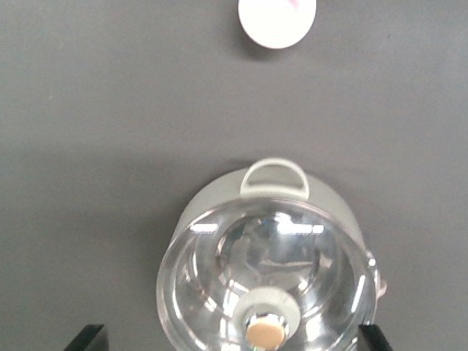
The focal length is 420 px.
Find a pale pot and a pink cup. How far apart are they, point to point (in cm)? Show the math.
Pale pot: pixel (215, 192), depth ≈ 47.6 cm
Pink cup: pixel (277, 7), depth ≈ 48.4 cm
Difference across the image ≈ 22.5 cm
Depth difference = 48.4 − 47.6 = 0.8 cm
Distance = √(difference across the image² + depth difference²) = √(22.5² + 0.8²) = 22.5 cm
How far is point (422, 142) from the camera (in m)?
0.54
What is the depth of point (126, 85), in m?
0.53
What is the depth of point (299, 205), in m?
0.43
